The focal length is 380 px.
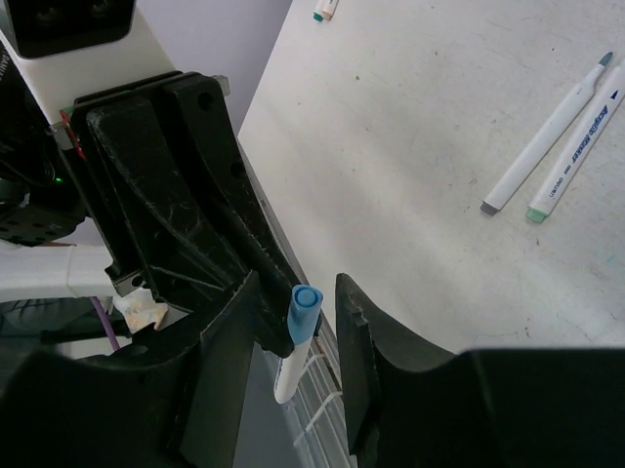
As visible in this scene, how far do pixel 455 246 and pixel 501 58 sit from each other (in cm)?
14.2

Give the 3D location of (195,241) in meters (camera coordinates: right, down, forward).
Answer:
(-0.048, 0.001, 0.156)

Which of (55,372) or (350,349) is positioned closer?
(55,372)

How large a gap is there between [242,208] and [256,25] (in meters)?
0.566

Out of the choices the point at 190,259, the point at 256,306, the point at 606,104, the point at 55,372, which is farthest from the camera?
the point at 606,104

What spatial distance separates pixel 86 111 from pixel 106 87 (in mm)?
19

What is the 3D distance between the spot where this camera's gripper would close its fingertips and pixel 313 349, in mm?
295

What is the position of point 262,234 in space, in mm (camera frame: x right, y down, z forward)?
(-23, -2, 171)

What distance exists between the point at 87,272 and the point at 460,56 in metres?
0.427

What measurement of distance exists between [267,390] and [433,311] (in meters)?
0.282

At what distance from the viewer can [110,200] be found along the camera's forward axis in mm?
160

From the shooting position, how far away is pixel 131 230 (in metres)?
0.167

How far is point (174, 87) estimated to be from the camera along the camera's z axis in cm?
15.8

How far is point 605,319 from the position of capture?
20.6cm

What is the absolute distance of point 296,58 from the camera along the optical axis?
21.24 inches

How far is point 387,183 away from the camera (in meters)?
0.359

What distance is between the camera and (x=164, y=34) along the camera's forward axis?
1.913 feet

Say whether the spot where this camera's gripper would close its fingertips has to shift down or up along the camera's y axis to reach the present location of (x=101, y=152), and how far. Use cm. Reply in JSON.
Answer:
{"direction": "up", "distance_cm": 5.0}

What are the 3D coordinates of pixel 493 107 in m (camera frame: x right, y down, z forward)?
(0.132, -0.096, 0.277)

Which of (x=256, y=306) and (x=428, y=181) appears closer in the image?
(x=256, y=306)

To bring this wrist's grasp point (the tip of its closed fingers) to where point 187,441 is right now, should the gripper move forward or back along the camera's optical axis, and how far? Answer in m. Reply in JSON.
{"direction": "back", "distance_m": 0.080}

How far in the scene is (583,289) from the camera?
21.6 centimetres

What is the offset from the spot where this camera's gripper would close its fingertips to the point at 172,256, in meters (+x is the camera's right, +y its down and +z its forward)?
(-0.062, -0.008, 0.035)

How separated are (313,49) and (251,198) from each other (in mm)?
404

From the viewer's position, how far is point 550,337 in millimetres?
227

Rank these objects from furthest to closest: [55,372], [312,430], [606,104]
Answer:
[312,430] → [606,104] → [55,372]

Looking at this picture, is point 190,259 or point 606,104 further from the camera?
point 606,104
